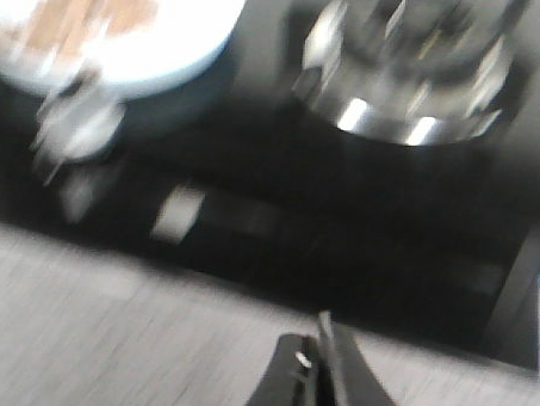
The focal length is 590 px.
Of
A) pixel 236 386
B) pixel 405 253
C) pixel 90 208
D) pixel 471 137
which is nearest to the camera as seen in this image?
pixel 236 386

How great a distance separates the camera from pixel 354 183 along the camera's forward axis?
1.135 feet

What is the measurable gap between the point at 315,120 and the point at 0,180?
7.58 inches

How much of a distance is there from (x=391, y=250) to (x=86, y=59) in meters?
0.257

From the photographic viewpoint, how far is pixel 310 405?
8.6cm

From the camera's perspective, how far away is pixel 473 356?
0.863ft

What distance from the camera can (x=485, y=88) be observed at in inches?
16.05

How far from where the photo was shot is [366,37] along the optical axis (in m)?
0.401

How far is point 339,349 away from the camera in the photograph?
101mm

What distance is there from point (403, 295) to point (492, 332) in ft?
0.147

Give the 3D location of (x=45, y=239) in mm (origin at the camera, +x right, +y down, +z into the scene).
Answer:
(-116, 19, 313)

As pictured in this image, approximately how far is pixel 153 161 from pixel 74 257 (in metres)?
0.080

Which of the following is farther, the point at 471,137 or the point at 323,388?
the point at 471,137

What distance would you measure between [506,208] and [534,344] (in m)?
0.092

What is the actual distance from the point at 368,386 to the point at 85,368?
20.4cm

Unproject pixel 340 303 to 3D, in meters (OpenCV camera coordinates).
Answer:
(0.034, 0.049, 0.284)

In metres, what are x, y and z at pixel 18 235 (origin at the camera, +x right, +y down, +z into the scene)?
(-0.130, 0.017, 0.315)

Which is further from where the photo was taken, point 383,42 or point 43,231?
point 383,42

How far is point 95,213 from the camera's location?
1.072ft

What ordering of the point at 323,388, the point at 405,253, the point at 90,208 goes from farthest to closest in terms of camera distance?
the point at 90,208 → the point at 405,253 → the point at 323,388

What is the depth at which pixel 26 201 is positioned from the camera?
333 mm

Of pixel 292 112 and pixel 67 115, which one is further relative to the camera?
pixel 292 112

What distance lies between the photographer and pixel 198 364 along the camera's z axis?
0.264 meters
